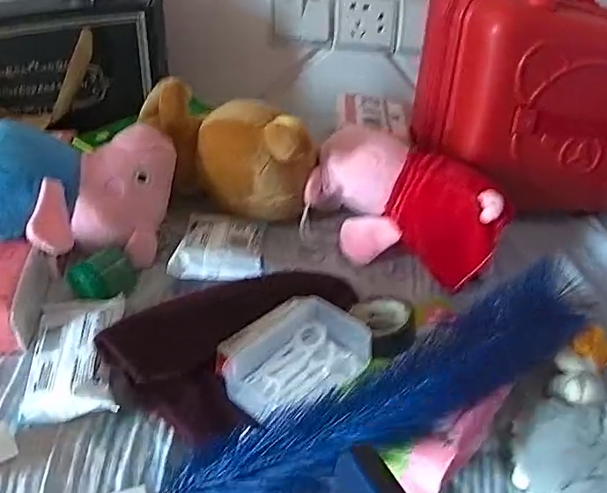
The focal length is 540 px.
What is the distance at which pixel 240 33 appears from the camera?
0.647 m

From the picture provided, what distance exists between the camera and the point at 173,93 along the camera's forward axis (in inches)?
18.45

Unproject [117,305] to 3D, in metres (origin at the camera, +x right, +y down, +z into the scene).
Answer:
(-0.131, 0.041, 0.366)

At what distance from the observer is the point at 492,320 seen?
1.209ft

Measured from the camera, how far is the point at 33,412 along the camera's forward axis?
30.9 cm

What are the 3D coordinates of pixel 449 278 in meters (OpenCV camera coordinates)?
(0.127, 0.025, 0.454)

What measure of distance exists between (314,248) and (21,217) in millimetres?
249

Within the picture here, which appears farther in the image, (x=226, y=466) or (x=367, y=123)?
(x=367, y=123)

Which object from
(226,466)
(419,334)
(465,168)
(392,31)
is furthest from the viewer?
(392,31)

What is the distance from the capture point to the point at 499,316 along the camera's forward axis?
37.0 centimetres

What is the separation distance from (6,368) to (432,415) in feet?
0.950

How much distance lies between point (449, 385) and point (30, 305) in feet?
0.969

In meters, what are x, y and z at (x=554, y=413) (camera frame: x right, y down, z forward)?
(0.194, 0.114, 0.361)

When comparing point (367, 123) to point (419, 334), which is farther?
point (367, 123)

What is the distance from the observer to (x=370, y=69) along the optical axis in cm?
68.3

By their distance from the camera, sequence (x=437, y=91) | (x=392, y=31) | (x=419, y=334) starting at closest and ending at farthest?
1. (x=419, y=334)
2. (x=437, y=91)
3. (x=392, y=31)

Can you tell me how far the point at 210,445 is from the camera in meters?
0.311

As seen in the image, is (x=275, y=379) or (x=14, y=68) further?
(x=14, y=68)

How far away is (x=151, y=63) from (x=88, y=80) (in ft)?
0.240

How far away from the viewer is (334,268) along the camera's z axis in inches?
18.32

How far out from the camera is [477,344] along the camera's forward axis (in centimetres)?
35.0

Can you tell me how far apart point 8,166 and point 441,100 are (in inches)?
15.85

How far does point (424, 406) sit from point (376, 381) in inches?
1.41
